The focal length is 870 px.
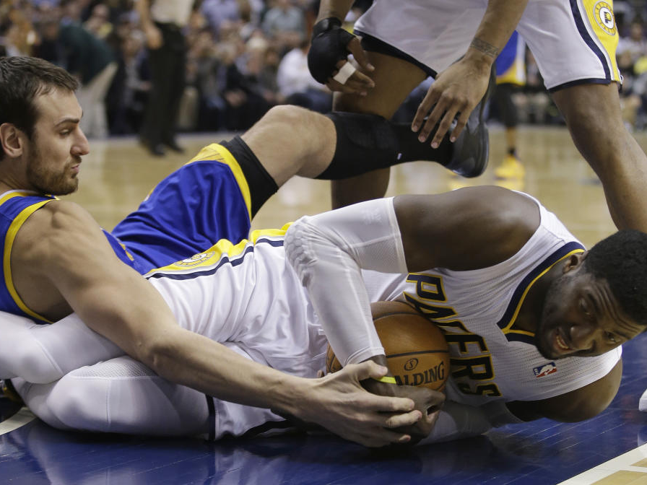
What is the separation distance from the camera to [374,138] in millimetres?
3357

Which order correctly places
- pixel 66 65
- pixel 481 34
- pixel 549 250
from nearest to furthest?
pixel 549 250
pixel 481 34
pixel 66 65

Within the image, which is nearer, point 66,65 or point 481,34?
point 481,34

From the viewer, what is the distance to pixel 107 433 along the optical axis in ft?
8.07

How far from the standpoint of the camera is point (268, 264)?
2.72 meters

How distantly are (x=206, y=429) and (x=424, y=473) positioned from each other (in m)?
0.63

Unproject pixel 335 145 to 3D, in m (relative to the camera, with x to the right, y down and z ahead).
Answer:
(0.04, -0.37, 3.29)

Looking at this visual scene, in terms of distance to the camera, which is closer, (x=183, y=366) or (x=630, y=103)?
(x=183, y=366)

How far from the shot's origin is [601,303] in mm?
1939

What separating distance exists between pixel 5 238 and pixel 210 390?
737mm

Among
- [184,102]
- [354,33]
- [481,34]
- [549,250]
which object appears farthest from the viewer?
[184,102]

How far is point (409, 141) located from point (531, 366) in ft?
4.57

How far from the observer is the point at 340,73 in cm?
336

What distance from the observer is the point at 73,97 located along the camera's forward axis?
2.67 meters

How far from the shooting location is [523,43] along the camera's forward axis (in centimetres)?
785

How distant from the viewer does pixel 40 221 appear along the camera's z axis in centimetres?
243

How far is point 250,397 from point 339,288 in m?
0.36

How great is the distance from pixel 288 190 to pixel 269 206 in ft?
4.09

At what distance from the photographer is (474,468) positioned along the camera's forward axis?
87.1 inches

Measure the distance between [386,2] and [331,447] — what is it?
1.89m

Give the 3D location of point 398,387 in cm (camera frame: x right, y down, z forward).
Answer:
(19, 36, 218)

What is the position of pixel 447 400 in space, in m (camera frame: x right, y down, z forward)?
(0.35, 0.44, 2.45)

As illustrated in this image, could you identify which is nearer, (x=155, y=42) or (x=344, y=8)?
(x=344, y=8)
